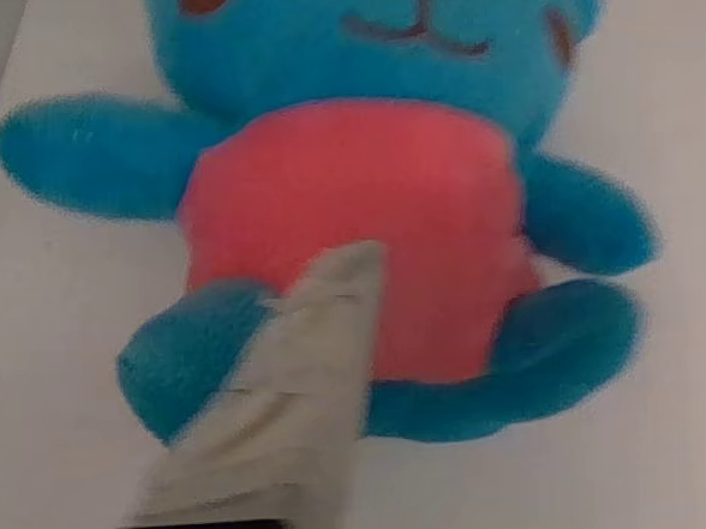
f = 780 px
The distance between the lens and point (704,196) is 25 centimetres.
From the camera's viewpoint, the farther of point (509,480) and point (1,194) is point (1,194).
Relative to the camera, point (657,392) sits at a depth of 22 centimetres.
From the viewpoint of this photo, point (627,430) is 21 centimetres away.
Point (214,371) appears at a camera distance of 15 centimetres.
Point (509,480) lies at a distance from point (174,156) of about 12 centimetres.
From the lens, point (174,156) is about 19 centimetres away.
